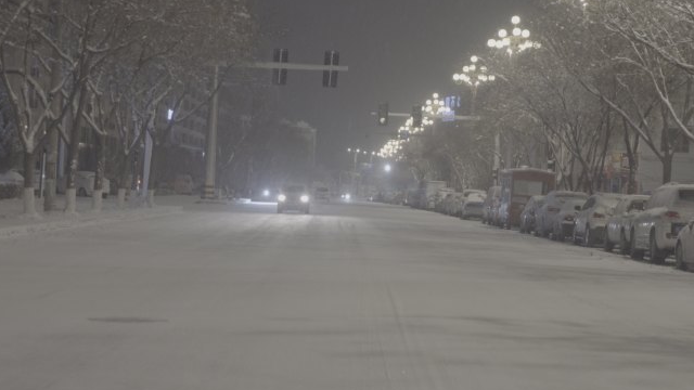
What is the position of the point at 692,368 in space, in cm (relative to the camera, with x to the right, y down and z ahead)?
(331, 167, 1011)

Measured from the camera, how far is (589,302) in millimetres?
16095

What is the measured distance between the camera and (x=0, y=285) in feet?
50.9

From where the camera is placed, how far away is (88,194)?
7429cm

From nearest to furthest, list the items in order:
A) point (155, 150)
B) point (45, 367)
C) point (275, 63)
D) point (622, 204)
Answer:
point (45, 367) → point (622, 204) → point (275, 63) → point (155, 150)

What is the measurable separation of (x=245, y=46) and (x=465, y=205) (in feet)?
71.5

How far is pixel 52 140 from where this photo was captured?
3709cm

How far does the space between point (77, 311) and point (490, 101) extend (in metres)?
43.9

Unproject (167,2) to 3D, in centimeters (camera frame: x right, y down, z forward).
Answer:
(-552, -592, 3247)

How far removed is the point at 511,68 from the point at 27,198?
79.7 ft

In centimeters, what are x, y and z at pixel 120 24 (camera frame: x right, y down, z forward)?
(-743, -561, 3469)

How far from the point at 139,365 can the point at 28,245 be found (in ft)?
52.5

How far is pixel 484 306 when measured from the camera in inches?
587

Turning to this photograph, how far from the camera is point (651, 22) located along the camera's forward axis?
29360 millimetres

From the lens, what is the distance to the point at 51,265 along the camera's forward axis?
19.1m

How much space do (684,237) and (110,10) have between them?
61.3 ft

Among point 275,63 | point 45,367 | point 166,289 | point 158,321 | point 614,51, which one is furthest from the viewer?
point 275,63

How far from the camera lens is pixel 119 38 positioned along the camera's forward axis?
3391 cm

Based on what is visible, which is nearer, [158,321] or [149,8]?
[158,321]

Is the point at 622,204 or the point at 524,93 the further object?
the point at 524,93

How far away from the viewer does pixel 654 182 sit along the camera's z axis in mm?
67772

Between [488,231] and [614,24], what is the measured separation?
17.5 m

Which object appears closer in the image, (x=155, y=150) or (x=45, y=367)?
(x=45, y=367)
